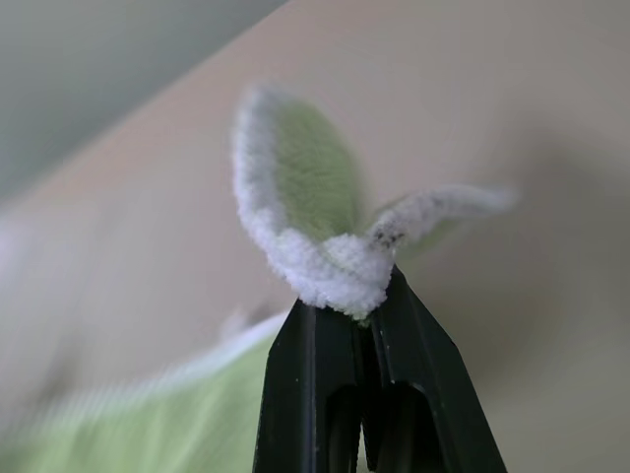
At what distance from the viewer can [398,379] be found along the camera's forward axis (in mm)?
59

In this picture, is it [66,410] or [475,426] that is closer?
[475,426]

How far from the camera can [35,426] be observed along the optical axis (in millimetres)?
339

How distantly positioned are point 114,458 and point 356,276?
28.7cm

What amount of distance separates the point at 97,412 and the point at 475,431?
33.2 cm

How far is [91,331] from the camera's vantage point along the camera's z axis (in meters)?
0.370

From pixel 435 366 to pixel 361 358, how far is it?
0.012 meters

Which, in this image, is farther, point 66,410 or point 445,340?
point 66,410

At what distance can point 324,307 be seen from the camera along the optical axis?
0.068 meters

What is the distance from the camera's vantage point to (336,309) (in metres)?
0.068

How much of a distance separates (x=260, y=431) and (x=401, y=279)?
35 millimetres

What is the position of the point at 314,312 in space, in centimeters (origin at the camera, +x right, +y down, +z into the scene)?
(0.1, 1.3, 6.7)

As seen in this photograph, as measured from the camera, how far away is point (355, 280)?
68 millimetres

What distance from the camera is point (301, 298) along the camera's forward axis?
0.231 ft

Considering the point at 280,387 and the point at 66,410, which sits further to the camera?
the point at 66,410

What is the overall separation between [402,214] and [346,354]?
32 millimetres

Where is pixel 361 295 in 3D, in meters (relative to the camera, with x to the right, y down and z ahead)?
(0.009, 0.010, 0.067)

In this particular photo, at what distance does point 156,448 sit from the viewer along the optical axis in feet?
0.829

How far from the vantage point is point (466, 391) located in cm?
6.0

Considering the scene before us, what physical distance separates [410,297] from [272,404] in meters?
0.030

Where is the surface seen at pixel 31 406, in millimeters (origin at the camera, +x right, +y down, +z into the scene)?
(-262, 159, 359)
